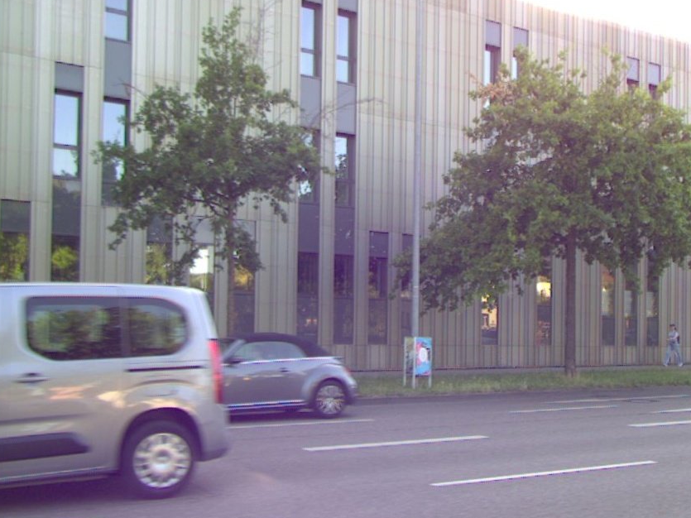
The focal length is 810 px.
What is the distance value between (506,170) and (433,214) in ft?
8.63

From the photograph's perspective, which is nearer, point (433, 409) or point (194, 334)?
point (194, 334)

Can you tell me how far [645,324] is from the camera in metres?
33.9

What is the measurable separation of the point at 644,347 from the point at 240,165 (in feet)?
75.0

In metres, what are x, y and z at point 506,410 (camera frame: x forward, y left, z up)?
(14.50, -2.91, -2.63)

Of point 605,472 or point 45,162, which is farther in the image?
point 45,162

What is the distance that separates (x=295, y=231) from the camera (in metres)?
26.1

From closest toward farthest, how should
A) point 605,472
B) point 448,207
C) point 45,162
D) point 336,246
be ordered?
point 605,472, point 45,162, point 448,207, point 336,246

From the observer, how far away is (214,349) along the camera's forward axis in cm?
727

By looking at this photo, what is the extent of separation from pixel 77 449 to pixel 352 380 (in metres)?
8.50

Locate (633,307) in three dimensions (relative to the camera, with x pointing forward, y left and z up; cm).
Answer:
(3354, -1200, -195)

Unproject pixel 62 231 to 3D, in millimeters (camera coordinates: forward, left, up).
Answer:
(22819, 7816, 719)

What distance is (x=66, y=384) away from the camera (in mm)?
6523

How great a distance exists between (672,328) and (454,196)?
13.9 m

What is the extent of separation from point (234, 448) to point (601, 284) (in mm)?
28092

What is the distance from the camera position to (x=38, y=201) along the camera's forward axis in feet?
73.4

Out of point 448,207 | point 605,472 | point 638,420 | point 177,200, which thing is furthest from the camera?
point 448,207

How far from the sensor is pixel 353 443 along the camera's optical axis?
33.0 feet

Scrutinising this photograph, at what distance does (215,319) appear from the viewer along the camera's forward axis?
7.27m

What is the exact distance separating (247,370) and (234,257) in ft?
42.6

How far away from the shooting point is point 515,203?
20.8 m

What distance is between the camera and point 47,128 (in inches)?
891
